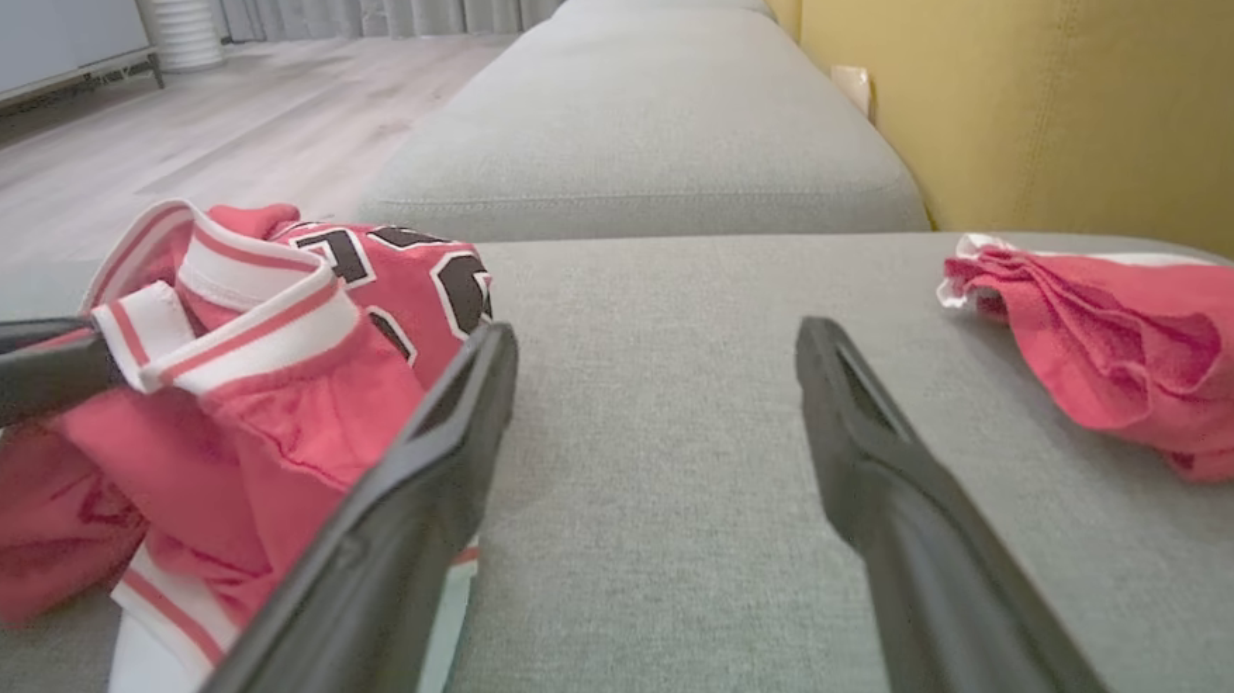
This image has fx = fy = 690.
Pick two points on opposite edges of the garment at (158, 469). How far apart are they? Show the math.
True size: about 13.8 cm
Opposite edges: (57, 603), (343, 226)
Apparent size = sqrt((343 - 57)^2 + (603 - 226)^2) = 473 px
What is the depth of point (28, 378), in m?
0.183
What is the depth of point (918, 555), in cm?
6.8
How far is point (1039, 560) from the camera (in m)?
0.212
